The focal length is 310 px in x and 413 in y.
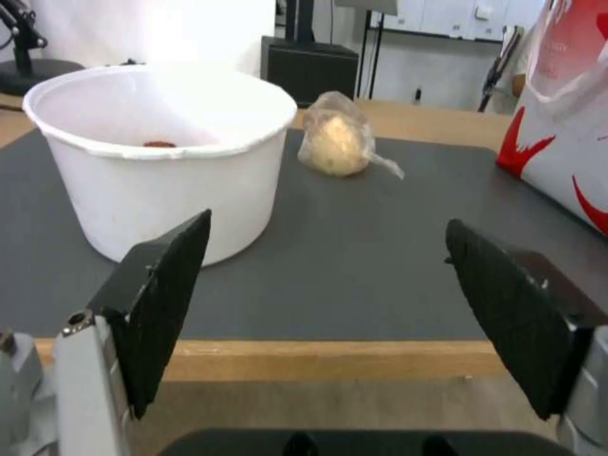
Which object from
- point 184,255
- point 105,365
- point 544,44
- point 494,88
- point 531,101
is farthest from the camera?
point 494,88

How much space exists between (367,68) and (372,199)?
9.005 feet

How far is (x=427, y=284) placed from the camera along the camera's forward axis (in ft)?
0.968

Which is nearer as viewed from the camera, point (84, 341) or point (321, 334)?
point (84, 341)

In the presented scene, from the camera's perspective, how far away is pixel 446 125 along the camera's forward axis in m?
0.721

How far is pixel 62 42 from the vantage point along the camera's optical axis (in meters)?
0.720

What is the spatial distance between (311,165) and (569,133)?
342mm

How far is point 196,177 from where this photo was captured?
22.4 cm

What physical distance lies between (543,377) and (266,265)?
23.3cm

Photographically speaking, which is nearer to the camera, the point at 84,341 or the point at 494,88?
the point at 84,341

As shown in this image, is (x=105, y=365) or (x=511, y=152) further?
(x=511, y=152)

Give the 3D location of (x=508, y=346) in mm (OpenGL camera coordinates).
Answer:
(61, -26, -90)

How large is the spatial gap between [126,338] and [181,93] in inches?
14.30

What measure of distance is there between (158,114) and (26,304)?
0.720ft

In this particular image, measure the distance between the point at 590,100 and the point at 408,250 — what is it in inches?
10.64

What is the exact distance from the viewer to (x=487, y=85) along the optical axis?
2.191 metres

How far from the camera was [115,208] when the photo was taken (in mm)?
231

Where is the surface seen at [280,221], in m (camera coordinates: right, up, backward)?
(-0.025, 0.007, -0.344)

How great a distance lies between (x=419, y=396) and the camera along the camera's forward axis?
43.37 inches

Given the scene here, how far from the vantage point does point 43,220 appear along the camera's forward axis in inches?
11.62

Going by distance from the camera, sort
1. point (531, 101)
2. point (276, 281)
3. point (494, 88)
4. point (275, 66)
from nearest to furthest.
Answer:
point (276, 281), point (531, 101), point (275, 66), point (494, 88)

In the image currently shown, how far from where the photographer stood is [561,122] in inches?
15.99

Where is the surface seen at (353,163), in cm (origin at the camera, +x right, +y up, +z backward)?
(7.0, 6.9, -43.1)
